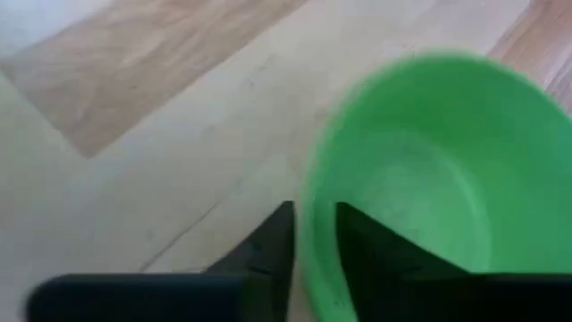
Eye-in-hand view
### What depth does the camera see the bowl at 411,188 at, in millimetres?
About 129 millimetres from the camera.

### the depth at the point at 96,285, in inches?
Close to 1.4 inches.

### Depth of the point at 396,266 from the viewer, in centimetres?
Estimated at 6.1 centimetres.

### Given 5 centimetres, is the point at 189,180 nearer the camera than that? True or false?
False

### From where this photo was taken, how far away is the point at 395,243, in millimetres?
Approximately 72 millimetres.

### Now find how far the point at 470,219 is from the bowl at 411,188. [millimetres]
Roughly 34 millimetres in a straight line.

